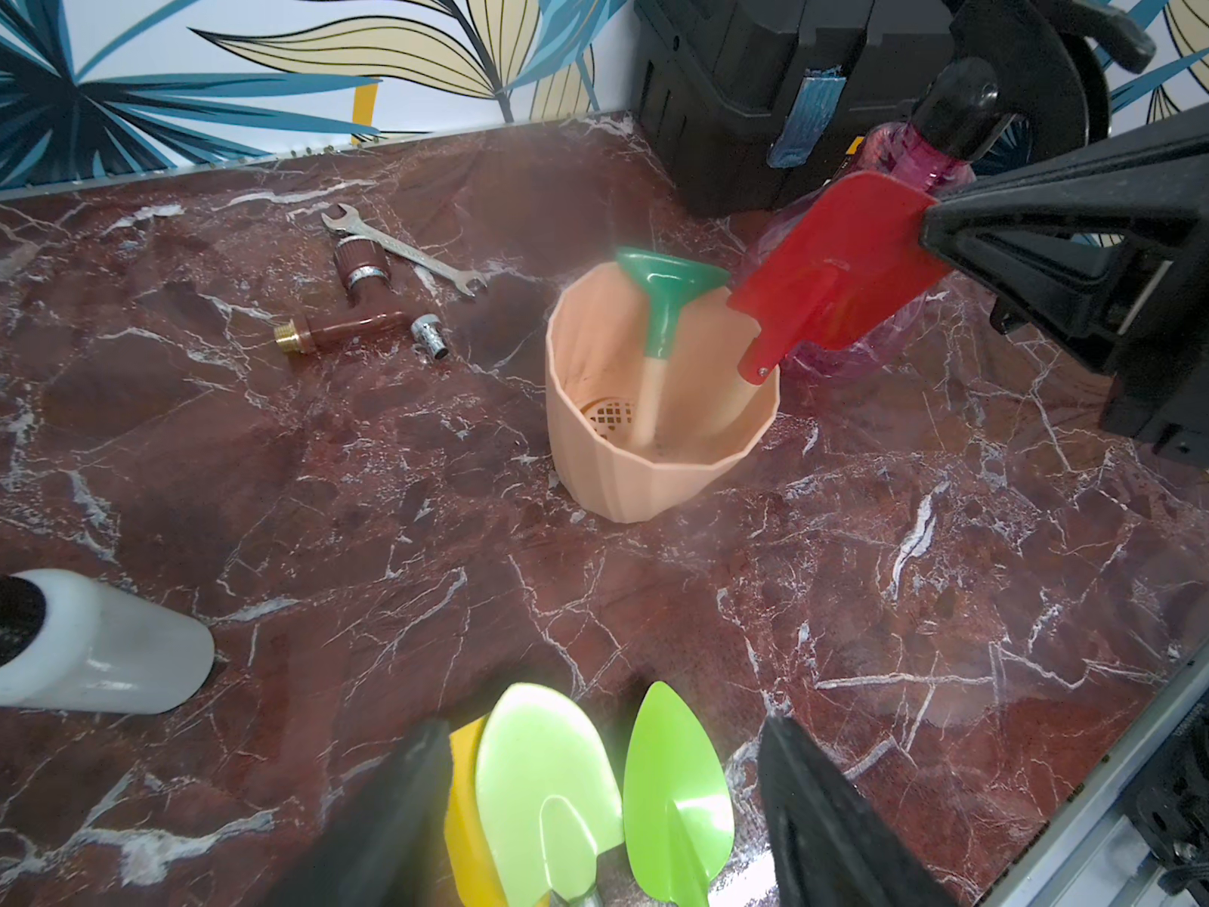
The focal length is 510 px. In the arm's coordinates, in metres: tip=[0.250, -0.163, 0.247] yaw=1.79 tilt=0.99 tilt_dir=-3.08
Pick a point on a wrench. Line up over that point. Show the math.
Wrench: pixel (470, 281)
Spot straight below the gripper: (516, 747)
Gap right in the picture ≈ -0.063 m
Gap up in the picture ≈ 0.331 m
Picture right, in the arm's axes = (cos(yaw), sin(yaw)) = (cos(1.79), sin(1.79)) = (-0.217, 0.976)
Picture up, in the arm's axes = (-sin(yaw), cos(yaw)) = (-0.976, -0.217)
Move = gap right × picture right + gap up × picture up = -0.063 × (-0.217, 0.976) + 0.331 × (-0.976, -0.217) = (-0.309, -0.133) m
Goal = tip + move = (0.250, -0.163) + (-0.309, -0.133) = (-0.059, -0.296) m
Distance to move = √((-0.309)² + (-0.133)²) = 0.336 m
Lined up already (within 0.02 m)? 0.336 ≥ 0.02, so no
